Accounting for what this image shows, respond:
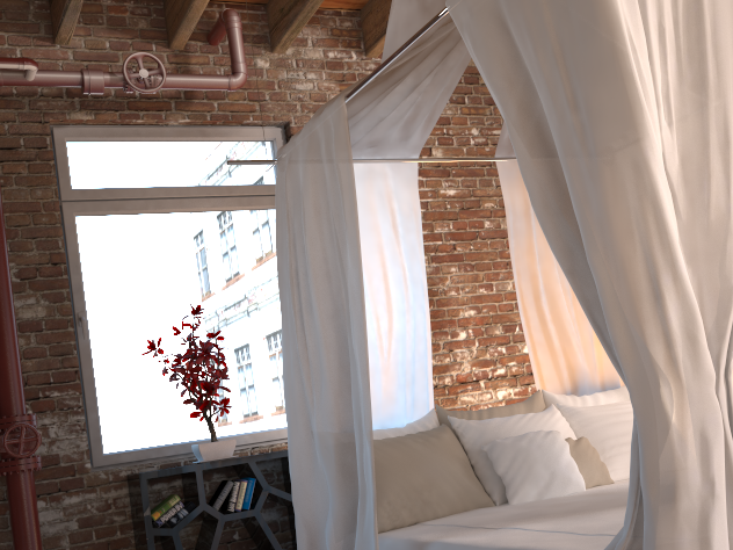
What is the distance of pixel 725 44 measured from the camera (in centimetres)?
258

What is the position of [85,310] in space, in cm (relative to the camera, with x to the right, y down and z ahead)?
(-143, 19, 540)

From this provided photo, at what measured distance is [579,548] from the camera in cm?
278

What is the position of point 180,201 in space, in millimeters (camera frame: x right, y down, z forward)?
(-1004, -394, 5711)

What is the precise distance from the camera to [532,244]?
4.94 meters

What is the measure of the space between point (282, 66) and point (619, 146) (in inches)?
152

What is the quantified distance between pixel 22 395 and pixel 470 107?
3190mm

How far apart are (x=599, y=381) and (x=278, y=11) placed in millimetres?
2728

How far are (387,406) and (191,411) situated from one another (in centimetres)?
149

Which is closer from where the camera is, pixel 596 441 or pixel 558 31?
pixel 558 31

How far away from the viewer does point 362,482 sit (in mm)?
3785

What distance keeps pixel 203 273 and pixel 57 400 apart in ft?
3.39

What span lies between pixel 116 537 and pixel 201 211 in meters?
1.79

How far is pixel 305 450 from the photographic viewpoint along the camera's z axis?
4240mm

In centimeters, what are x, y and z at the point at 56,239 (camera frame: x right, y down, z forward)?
(-156, -17, 535)

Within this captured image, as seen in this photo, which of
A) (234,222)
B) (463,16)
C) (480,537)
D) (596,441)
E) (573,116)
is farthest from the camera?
(234,222)

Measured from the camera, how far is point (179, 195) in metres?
5.72

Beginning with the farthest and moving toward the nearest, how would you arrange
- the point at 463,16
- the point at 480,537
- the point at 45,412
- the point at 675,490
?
the point at 45,412
the point at 480,537
the point at 463,16
the point at 675,490

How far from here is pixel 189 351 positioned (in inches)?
206

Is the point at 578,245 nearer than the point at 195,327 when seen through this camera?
Yes

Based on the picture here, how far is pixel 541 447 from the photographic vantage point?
424 centimetres

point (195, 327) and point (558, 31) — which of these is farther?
point (195, 327)

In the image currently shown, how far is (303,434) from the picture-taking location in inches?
167
